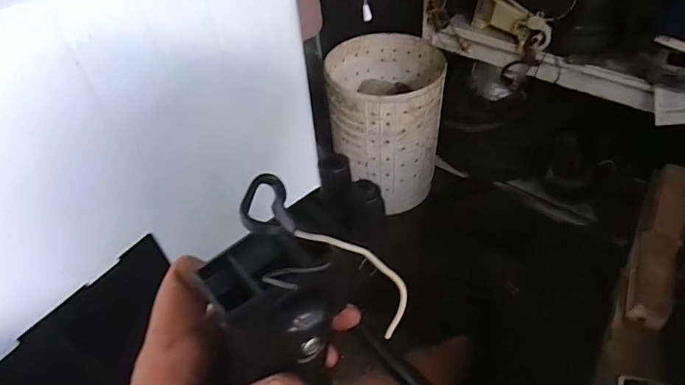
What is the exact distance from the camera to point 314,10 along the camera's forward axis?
1.090 m

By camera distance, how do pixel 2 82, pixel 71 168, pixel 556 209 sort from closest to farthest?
pixel 2 82 → pixel 71 168 → pixel 556 209

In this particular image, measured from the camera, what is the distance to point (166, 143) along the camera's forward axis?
0.373 m

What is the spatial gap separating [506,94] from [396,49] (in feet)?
0.893

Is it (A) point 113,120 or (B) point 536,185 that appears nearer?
(A) point 113,120

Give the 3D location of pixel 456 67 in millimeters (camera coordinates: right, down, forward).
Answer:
(271, -296, 989)

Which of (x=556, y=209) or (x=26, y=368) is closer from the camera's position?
(x=26, y=368)

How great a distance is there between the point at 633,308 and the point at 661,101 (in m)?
0.367

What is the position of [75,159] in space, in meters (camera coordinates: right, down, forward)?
(-0.195, -0.024, 0.321)

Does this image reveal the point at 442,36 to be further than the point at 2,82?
Yes

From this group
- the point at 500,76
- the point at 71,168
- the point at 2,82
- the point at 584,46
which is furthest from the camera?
the point at 500,76

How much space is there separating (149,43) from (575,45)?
751 mm

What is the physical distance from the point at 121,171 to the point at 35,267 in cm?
9.1

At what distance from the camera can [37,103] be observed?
0.930ft

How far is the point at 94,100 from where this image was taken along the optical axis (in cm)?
31.0

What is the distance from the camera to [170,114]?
0.364 m

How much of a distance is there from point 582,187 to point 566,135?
12.3 centimetres

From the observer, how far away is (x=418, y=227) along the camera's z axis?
3.139 ft

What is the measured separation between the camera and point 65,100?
29.6 cm

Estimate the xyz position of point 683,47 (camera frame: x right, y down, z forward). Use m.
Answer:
(0.483, -0.205, 0.575)

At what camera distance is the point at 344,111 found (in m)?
0.862

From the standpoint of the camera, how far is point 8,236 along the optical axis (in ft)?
1.001

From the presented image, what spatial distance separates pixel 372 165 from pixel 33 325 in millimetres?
700
